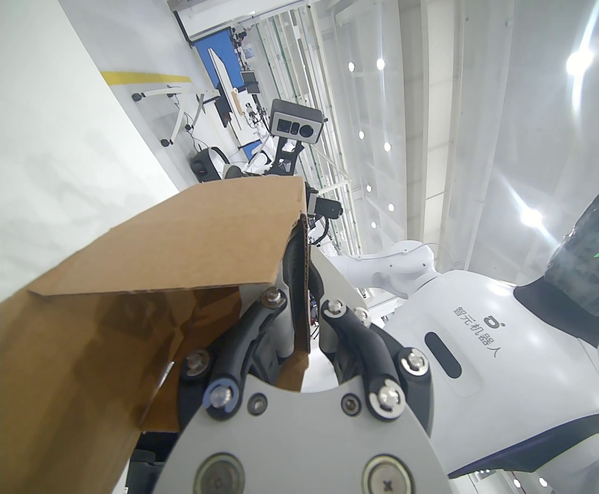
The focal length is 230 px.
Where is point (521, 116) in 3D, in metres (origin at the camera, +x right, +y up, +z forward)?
(2.822, 1.723, 2.674)

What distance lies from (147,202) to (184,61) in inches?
182.31

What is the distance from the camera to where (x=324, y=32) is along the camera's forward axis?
453.2cm

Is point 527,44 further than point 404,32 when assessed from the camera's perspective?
No

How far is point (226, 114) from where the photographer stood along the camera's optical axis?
77.66 inches

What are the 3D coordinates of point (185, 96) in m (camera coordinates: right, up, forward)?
(-1.343, 1.686, 2.397)

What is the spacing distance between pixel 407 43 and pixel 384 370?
205.50 inches

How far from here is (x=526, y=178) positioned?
2.942m

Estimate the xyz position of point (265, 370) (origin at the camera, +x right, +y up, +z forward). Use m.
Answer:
(-0.015, -0.046, 0.081)

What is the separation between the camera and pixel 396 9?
11.033 feet

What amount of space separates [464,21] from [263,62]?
412.0 centimetres

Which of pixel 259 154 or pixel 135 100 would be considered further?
pixel 259 154

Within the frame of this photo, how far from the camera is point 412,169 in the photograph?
4719 millimetres

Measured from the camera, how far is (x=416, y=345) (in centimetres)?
34.3

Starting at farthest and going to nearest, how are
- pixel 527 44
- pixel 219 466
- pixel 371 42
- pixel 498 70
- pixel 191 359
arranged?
1. pixel 371 42
2. pixel 498 70
3. pixel 527 44
4. pixel 191 359
5. pixel 219 466

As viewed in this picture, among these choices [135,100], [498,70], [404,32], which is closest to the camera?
[135,100]

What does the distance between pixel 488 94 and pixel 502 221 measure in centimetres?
195.7

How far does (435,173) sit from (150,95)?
447.8cm

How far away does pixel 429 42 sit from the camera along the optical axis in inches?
119.12

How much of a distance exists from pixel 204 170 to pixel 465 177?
13.904ft

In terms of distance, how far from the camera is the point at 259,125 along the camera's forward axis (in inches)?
84.09

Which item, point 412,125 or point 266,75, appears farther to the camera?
point 266,75

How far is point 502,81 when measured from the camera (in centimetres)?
270.1
